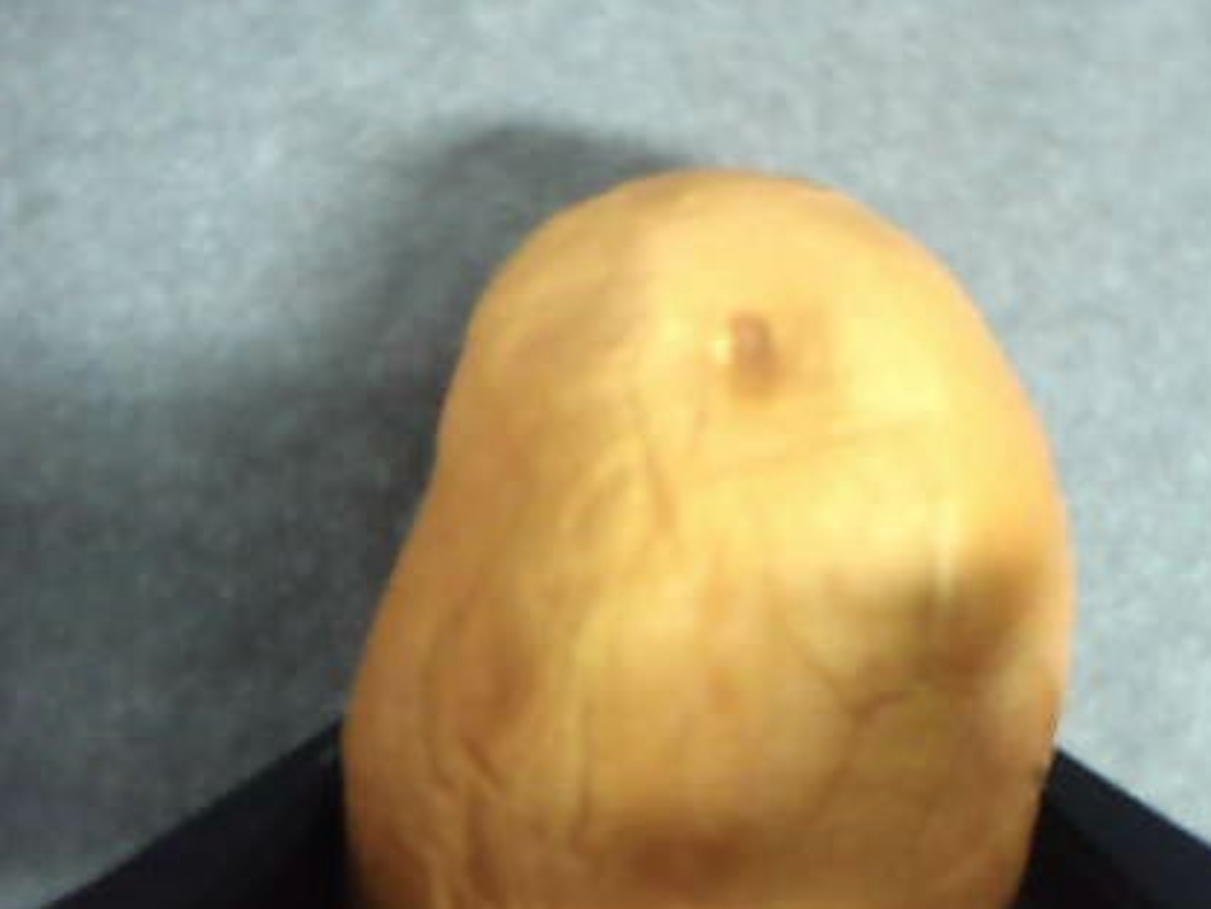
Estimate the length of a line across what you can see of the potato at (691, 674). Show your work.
True size ≈ 5.1 cm
Edges: (359, 674), (1066, 674)
Apparent size = 1066 − 359 = 707 px
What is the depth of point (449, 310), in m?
0.14
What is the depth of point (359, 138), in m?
0.13
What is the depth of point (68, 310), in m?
0.13
